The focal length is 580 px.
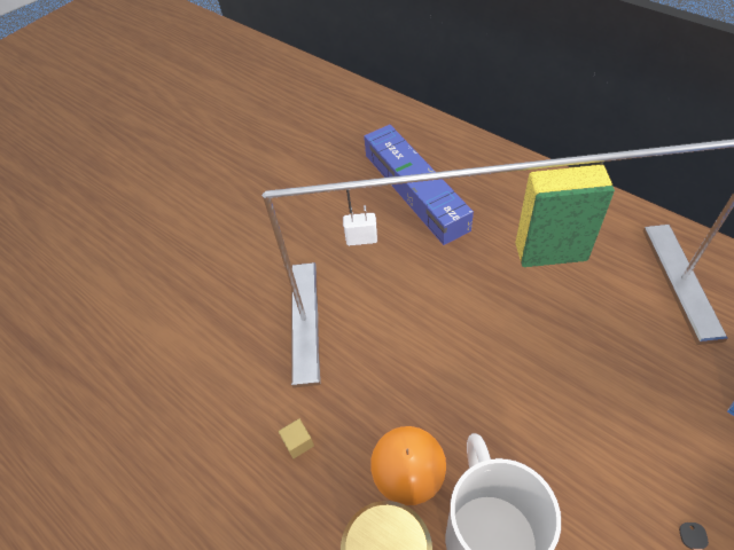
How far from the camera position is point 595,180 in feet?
1.608

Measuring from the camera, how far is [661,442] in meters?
0.561

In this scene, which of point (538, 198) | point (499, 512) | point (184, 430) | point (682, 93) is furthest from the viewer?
point (682, 93)

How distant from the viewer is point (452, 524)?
0.436 meters

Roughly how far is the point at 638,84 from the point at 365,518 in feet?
2.518

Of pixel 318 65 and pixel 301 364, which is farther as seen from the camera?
pixel 318 65

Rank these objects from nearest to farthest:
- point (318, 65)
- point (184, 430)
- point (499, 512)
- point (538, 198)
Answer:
1. point (538, 198)
2. point (499, 512)
3. point (184, 430)
4. point (318, 65)

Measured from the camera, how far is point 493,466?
1.534ft

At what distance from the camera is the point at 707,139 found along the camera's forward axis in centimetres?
86.3

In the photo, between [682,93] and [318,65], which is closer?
[682,93]

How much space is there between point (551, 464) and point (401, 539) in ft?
0.683

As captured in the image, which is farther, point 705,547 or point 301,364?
point 301,364

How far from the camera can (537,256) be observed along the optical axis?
551 millimetres

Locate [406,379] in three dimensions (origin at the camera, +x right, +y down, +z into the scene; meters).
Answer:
(0.042, 0.112, 0.620)

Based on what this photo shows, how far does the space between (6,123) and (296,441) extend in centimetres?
75.4

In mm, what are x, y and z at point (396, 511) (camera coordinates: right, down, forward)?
(22, 174, 426)

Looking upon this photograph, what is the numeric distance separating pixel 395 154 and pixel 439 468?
0.421 m

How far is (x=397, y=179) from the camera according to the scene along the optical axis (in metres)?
0.492

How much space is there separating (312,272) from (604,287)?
34.3 centimetres

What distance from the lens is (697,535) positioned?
509 millimetres

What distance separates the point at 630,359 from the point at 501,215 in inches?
9.26

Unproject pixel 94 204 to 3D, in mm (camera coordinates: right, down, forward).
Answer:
(-381, -99, 811)

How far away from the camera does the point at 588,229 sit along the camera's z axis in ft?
1.717
